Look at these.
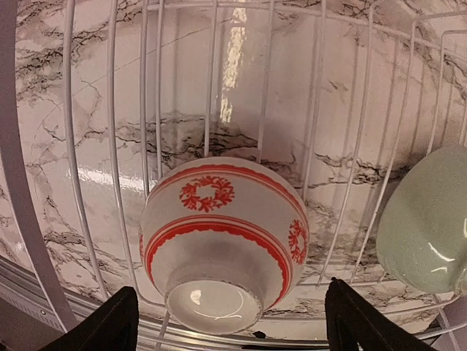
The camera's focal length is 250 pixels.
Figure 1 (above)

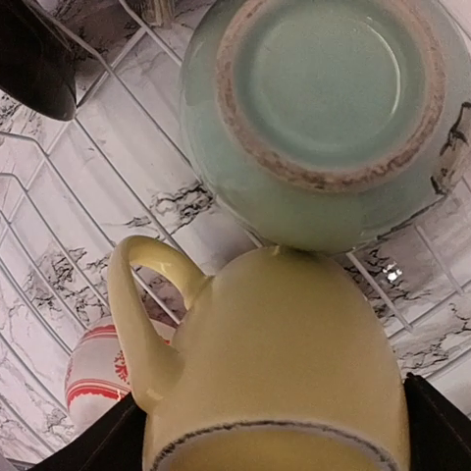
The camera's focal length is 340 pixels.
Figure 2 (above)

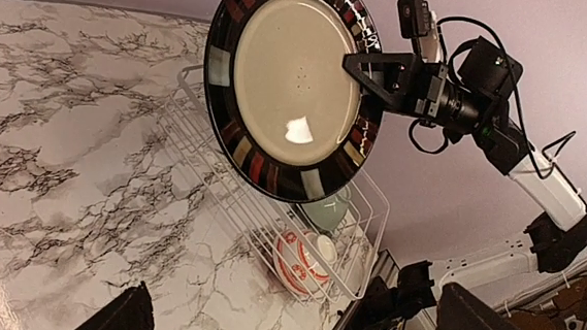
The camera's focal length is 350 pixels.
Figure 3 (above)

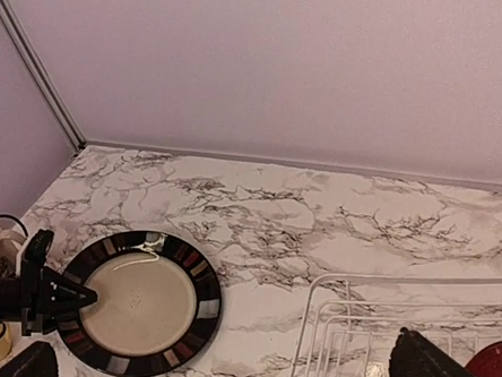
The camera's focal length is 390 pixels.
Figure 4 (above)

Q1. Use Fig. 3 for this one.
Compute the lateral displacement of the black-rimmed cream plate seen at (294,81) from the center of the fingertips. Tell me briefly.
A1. 0.2 cm right.

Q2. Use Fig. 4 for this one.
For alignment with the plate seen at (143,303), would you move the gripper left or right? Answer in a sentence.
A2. It's left for the plate seen at (143,303).

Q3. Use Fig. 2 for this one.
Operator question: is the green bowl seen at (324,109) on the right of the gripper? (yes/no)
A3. yes

